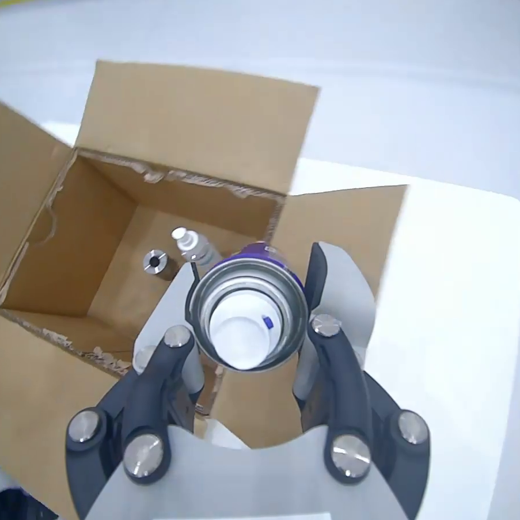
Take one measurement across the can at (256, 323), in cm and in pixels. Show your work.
Actual size ≈ 4.1 cm
Edges: (214, 265), (284, 362)
Size in pixels = √((284 − 214)² + (362 − 265)²) = 120 px
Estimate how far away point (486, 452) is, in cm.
32.8
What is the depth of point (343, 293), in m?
0.10
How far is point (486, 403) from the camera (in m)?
0.34
